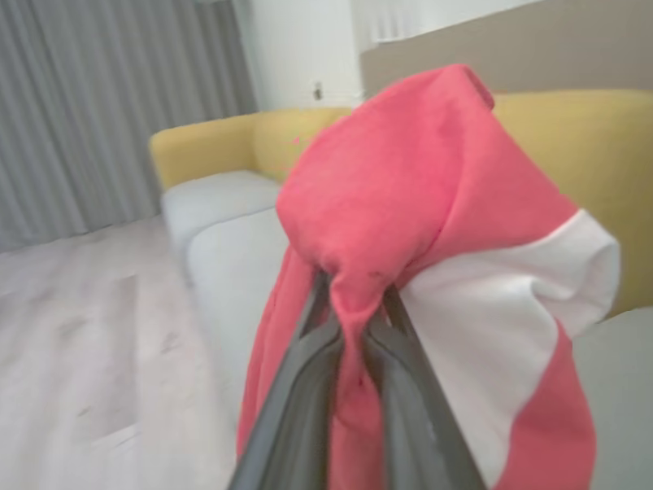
Question: which is nearer, the spot at (154, 464) or the spot at (242, 64)
Answer in JSON.
Answer: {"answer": "spot at (154, 464)"}

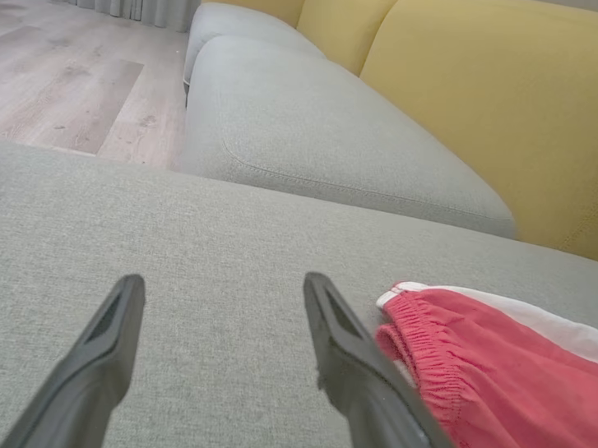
Question: which is nearer, the spot at (434, 77) or the spot at (169, 177)
Answer in JSON.
Answer: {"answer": "spot at (169, 177)"}

